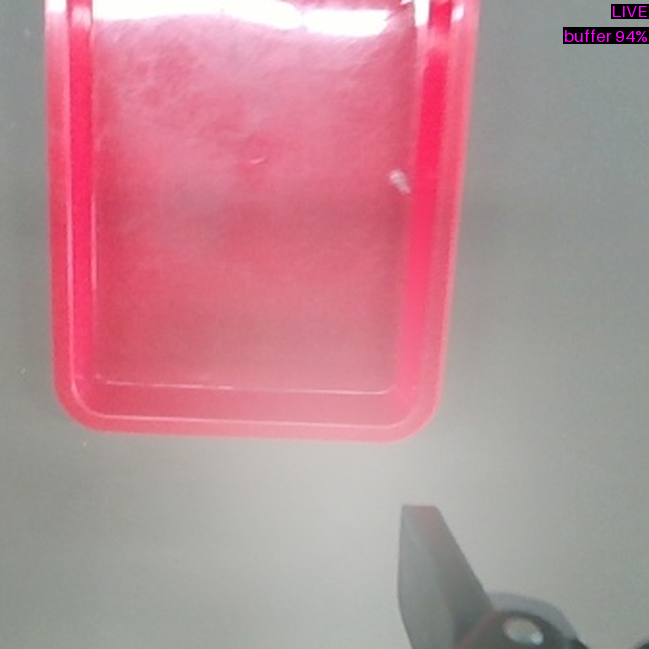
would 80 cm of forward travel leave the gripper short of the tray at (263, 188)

No.

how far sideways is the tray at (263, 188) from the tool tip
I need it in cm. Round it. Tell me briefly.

3 cm to the right.

